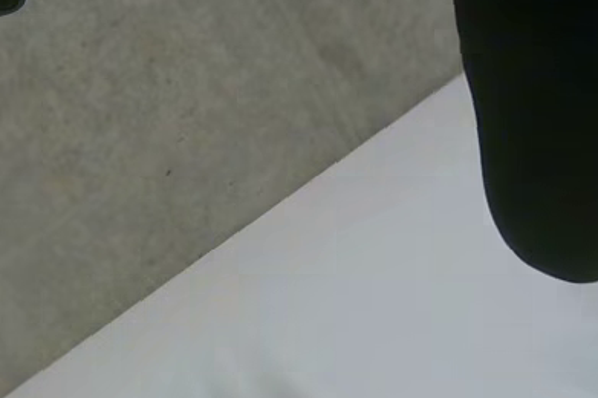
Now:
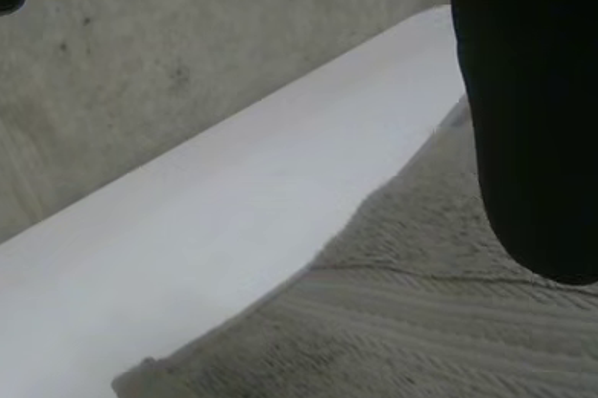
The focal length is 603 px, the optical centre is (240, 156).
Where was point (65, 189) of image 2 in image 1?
[374, 116]
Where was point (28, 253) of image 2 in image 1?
[363, 169]
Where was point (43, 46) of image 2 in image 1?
out of view
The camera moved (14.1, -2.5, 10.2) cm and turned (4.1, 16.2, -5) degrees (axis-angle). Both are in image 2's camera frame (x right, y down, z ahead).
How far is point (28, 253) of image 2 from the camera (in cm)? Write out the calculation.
Match in image 1: (363, 169)
Lens distortion: small
Without the rotation = (363, 169) rotated by (-4.1, -16.2, 5) degrees = (188, 215)
Parallax in x = 188 - 28 = 160 px
Pixels from centre = 188 - 240 = -52 px
Depth = (focal length × move right - pixels from centre × move ahead) / parallax = (603 × 14.1 - (-52) × 10.2) / 160 = (8502.3 - (-530.4)) / 160 = 9032.7 / 160 = 56.5 cm
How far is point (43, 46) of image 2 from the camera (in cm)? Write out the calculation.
Match in image 1: out of view, so can't triangulate
Depth by eye ≈ 61.8 cm
